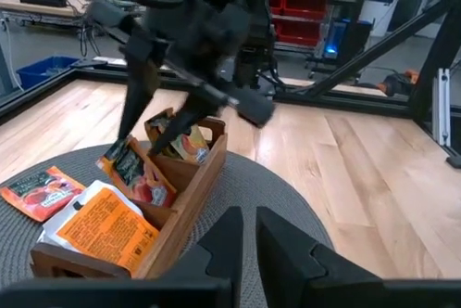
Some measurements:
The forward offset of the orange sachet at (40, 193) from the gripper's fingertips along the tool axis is 19.5 cm.
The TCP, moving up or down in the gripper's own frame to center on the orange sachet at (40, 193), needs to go 7.8 cm down.
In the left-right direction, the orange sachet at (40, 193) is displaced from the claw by 20.7 cm to the left.
